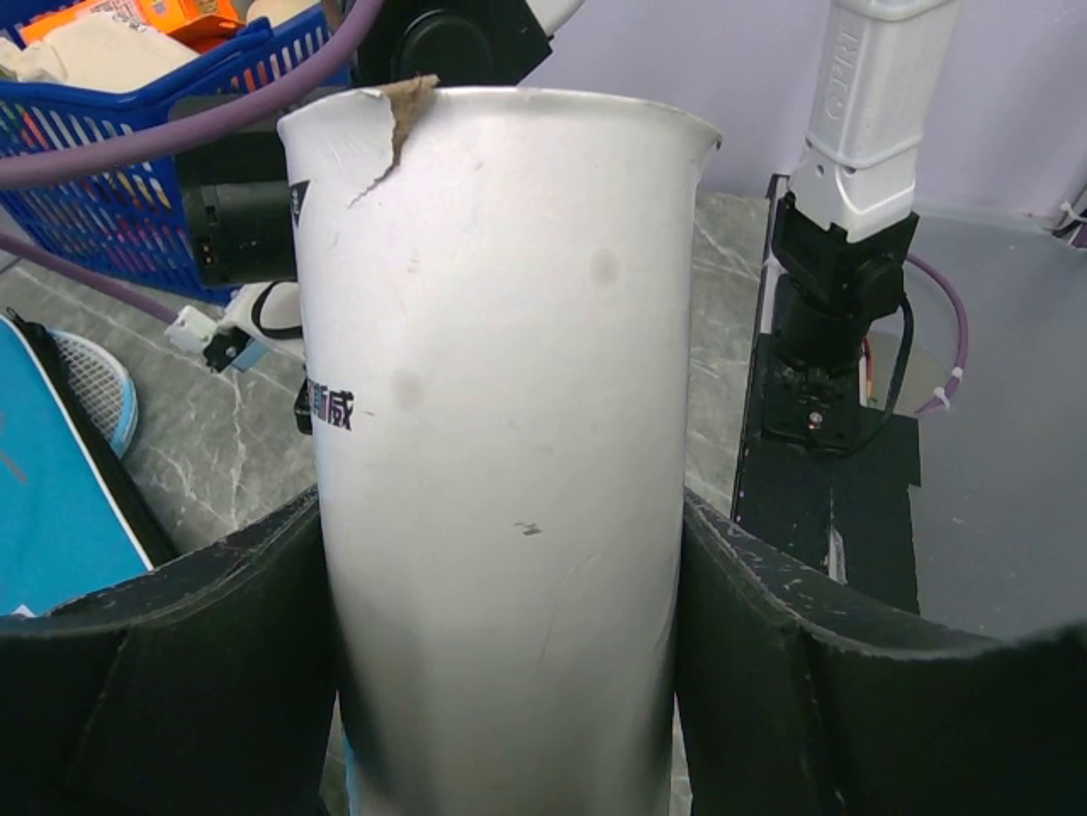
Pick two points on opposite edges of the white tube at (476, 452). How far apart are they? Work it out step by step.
True span ≈ 5.5 cm
Edge pixels: (316, 452), (683, 452)
Span in the image = 683 - 316 = 367 px
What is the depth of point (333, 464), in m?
0.097
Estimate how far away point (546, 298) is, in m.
0.082
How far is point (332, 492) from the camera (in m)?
0.099
